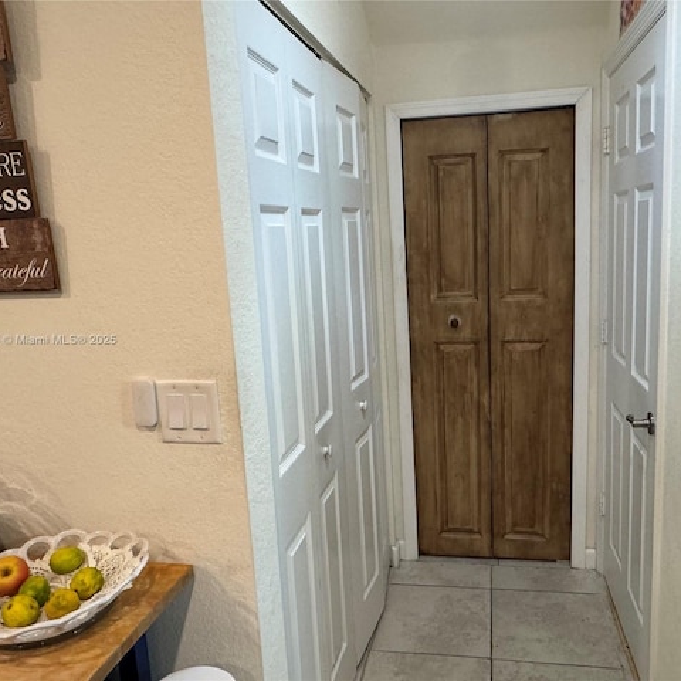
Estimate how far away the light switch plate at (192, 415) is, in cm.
118.6
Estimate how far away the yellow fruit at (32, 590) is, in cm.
102.1
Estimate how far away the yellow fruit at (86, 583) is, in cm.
104.4
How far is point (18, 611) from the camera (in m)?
0.977
